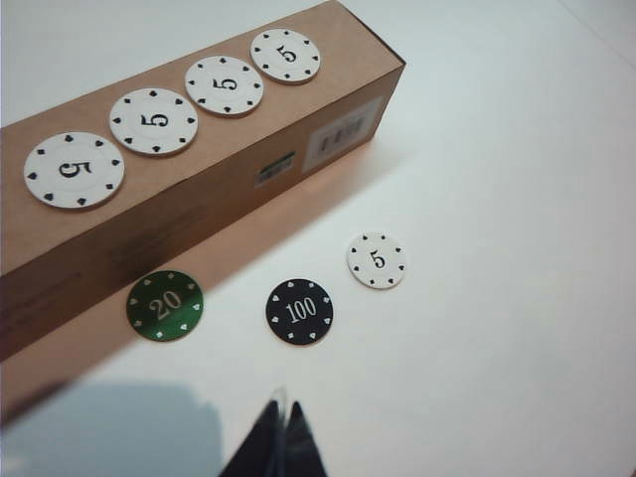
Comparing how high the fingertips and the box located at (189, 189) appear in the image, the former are lower.
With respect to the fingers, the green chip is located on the left.
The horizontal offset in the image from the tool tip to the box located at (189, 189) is 6 cm left.
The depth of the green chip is 24 cm.
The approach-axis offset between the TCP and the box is 13 cm.
